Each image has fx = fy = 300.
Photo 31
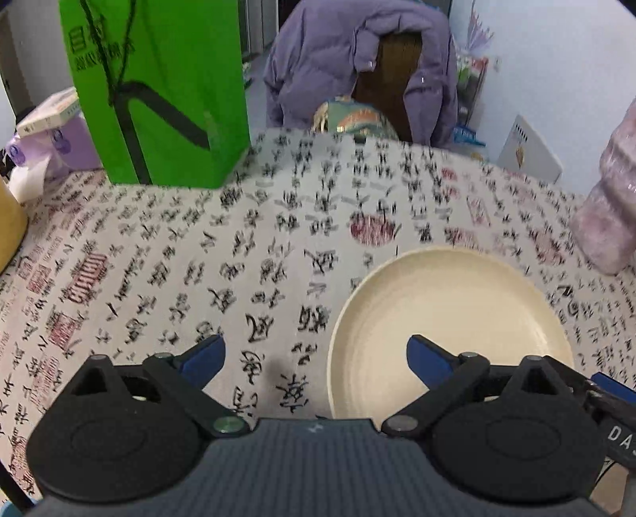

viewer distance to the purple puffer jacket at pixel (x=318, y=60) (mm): 721
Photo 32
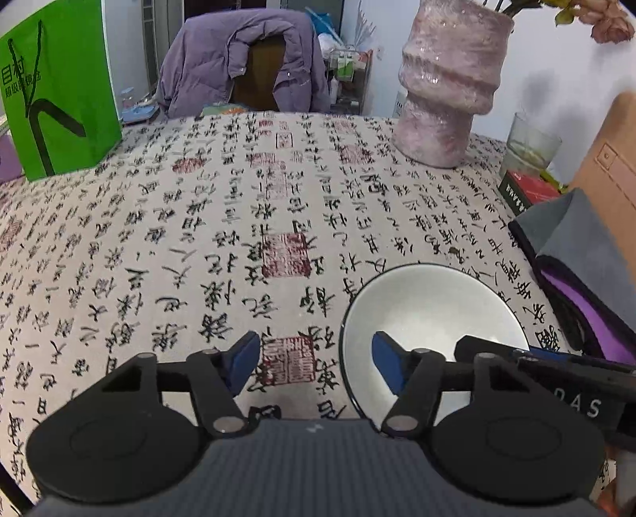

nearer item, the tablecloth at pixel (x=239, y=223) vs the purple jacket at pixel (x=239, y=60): tablecloth
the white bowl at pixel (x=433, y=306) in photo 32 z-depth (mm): 177
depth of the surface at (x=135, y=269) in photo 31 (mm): 242
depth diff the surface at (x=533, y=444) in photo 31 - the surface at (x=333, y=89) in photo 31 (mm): -731
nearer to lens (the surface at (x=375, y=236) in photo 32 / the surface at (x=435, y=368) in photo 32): surface at (x=435, y=368) in photo 32
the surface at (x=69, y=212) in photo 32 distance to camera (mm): 269
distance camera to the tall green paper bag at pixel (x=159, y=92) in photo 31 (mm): 216
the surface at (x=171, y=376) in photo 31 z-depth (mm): 78
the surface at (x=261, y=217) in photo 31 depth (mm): 281
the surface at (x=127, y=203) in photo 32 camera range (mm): 285
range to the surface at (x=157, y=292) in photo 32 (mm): 216
